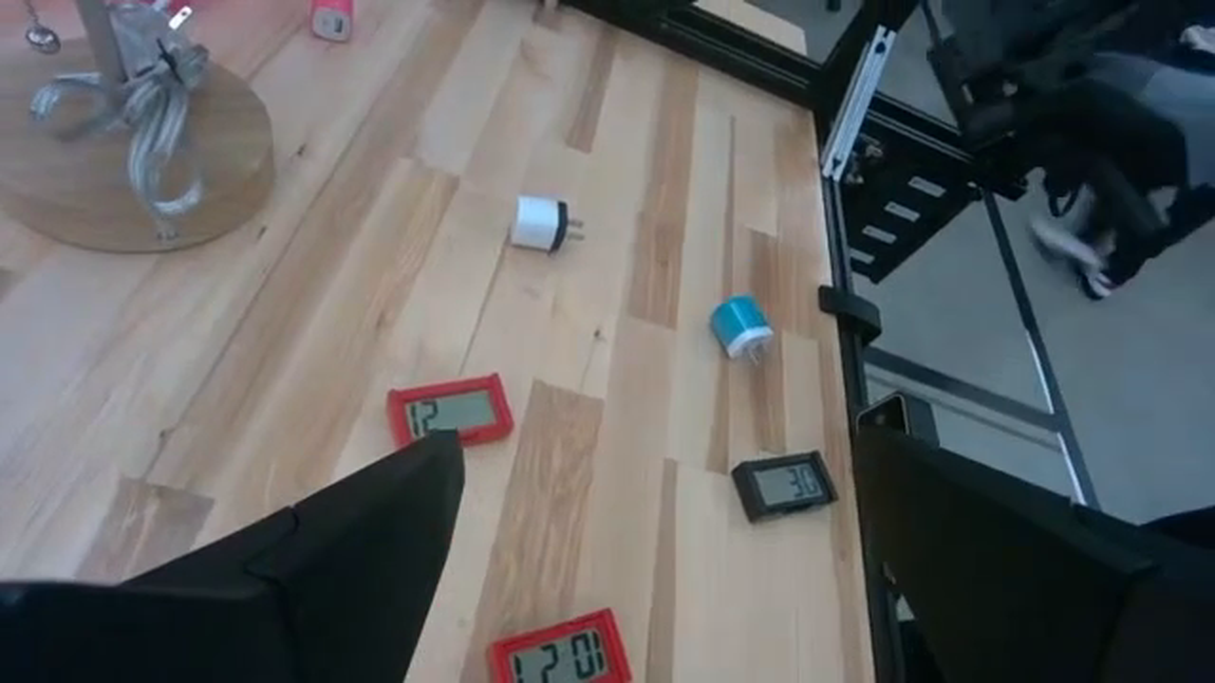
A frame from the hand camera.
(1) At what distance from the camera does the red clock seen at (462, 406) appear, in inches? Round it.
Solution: Close to 14 in.
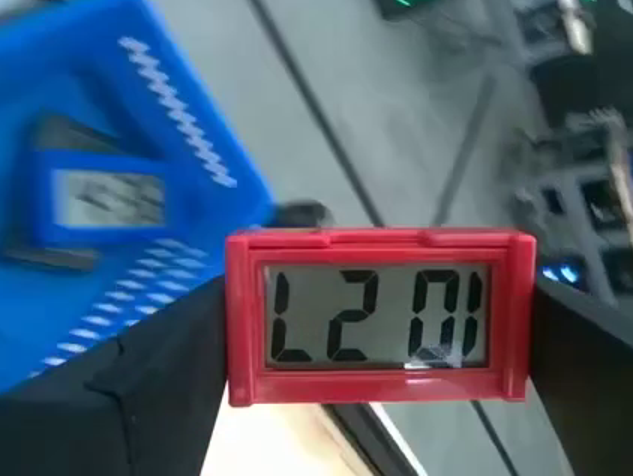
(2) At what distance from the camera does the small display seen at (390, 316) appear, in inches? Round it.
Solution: Close to 4 in.
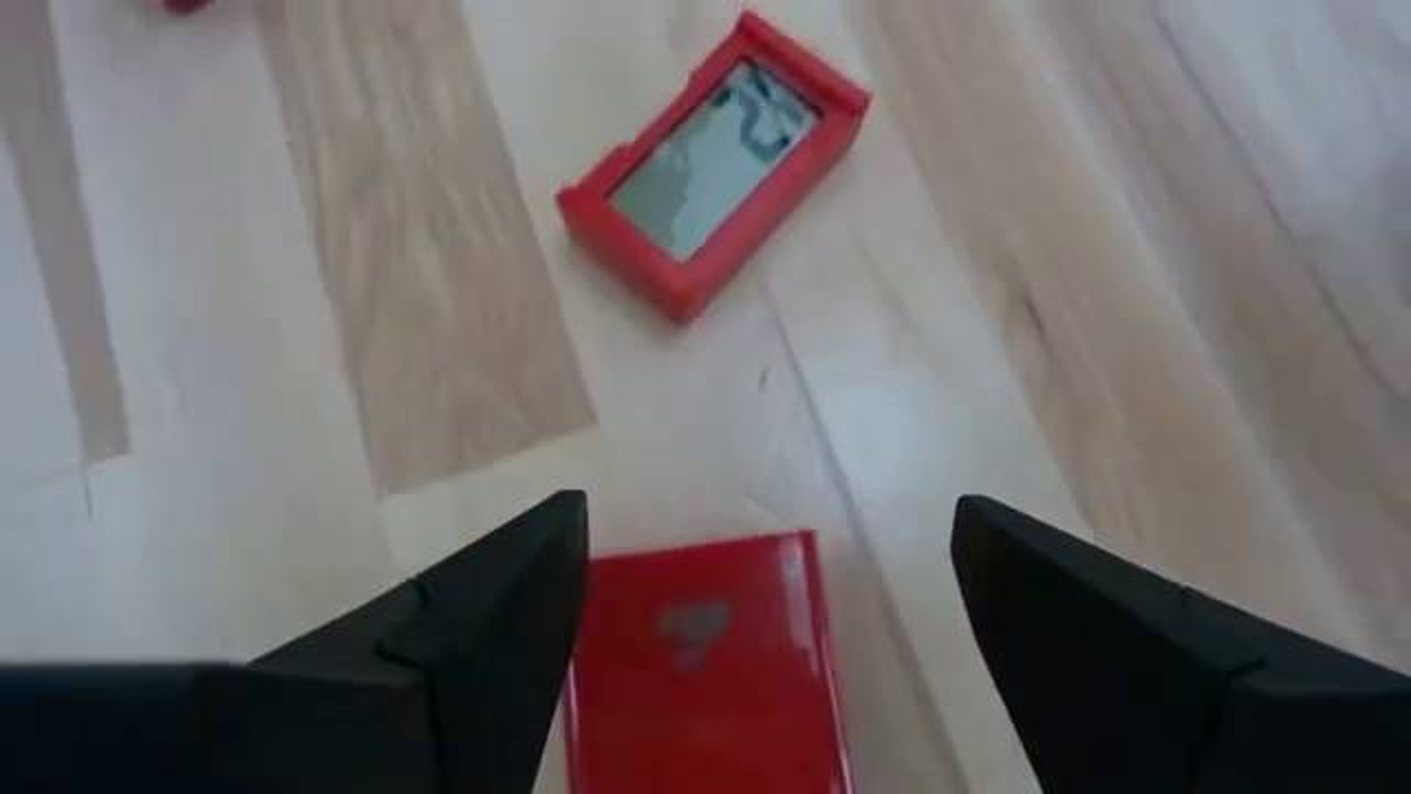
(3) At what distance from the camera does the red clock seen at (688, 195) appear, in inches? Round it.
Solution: Close to 6 in.
